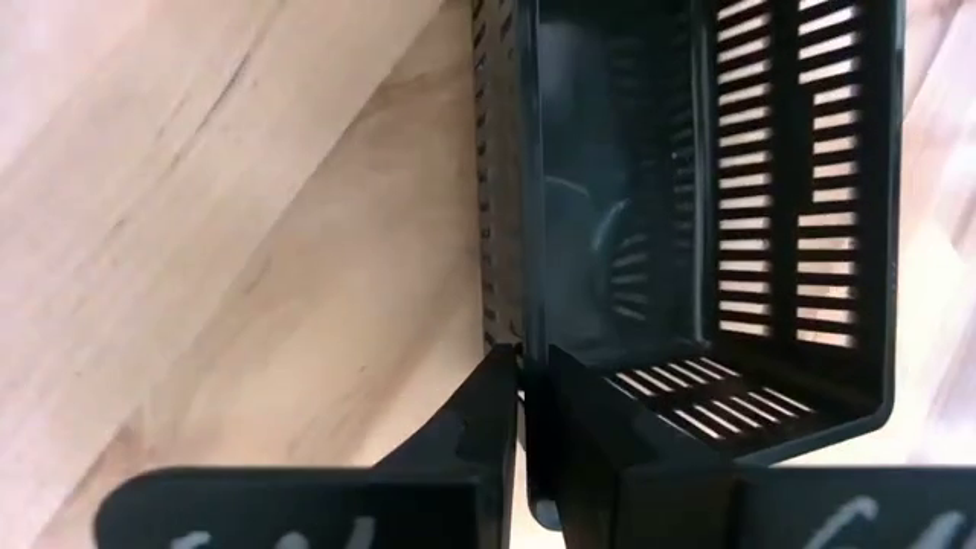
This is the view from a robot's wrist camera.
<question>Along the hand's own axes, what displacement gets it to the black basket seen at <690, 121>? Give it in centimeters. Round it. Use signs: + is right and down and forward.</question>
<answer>(+6, -5, +8)</answer>
